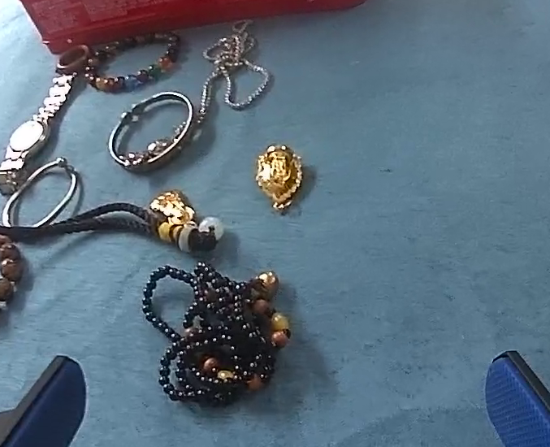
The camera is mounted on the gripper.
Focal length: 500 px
**Question:** In terms of distance to the camera, which is greater: the gold pendant @ (280,177) or point (274,388)?
**Answer:** the gold pendant @ (280,177)

**Question:** Point (318,175) or point (403,332): which one is nearer the camera?
**Answer:** point (403,332)

**Question:** Is the gap between the camera and point (509,204) smaller than 30 cm? Return a boolean.
**Answer:** true

**Question:** Which of these is closer to the viewer: point (195,359) or point (2,67)?
**Answer:** point (195,359)

